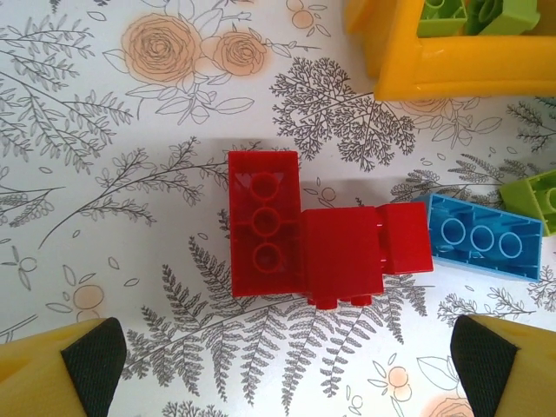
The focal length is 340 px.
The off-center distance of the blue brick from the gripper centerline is 10.1 centimetres to the right.
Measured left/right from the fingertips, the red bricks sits 0.8 centimetres to the right.
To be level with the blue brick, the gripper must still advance 7.6 centimetres.
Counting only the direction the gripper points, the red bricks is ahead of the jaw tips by 5.6 centimetres.
